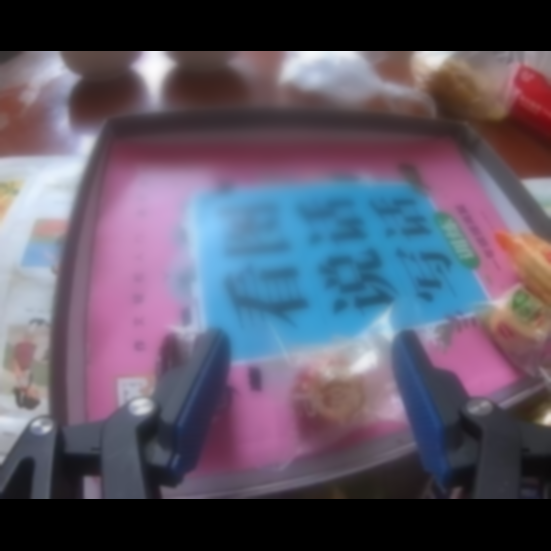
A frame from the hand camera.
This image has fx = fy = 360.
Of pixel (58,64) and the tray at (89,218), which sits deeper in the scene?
pixel (58,64)
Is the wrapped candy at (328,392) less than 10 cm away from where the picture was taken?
no
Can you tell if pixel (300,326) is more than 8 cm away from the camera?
yes
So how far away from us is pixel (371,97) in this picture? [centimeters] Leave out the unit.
30.1
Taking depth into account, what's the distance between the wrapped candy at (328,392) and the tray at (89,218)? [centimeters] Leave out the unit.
15.1
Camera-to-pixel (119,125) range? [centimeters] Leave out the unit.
21.5
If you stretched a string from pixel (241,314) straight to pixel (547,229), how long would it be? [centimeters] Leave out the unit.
22.2
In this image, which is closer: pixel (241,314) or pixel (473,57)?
pixel (241,314)
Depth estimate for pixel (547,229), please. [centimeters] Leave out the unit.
20.5
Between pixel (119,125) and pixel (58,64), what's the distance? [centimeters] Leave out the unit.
29.4
